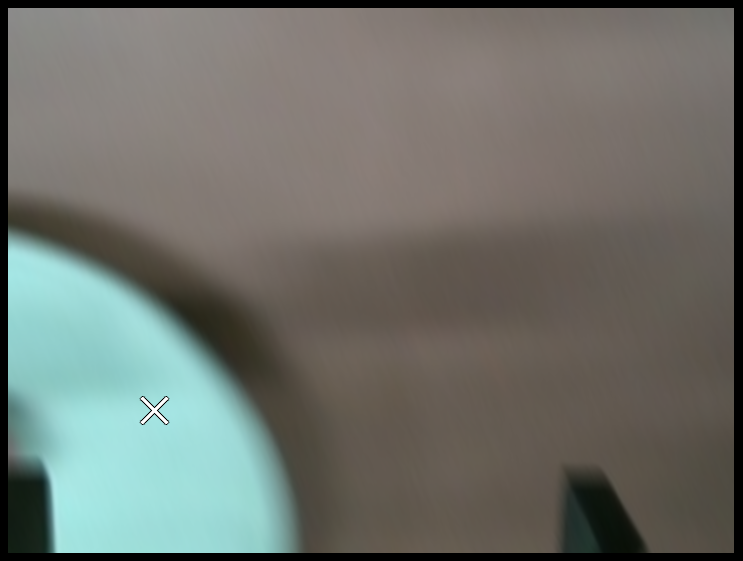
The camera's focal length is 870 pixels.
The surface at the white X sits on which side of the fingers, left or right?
Left, that's it.
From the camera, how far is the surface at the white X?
265 mm.
